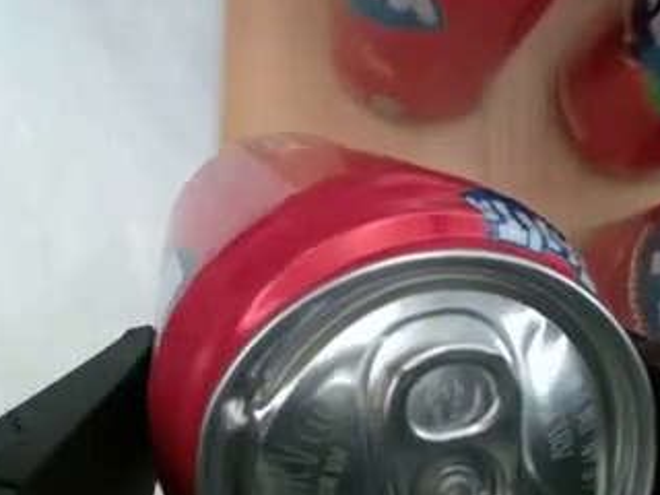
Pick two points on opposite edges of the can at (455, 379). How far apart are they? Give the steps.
True size ~ 6.0 cm
Edge pixels: (151, 382), (646, 378)
Apparent size = sqrt((646 - 151)**2 + (382 - 378)**2) = 495 px
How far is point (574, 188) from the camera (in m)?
0.24
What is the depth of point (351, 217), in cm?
7.6
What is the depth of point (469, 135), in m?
0.25
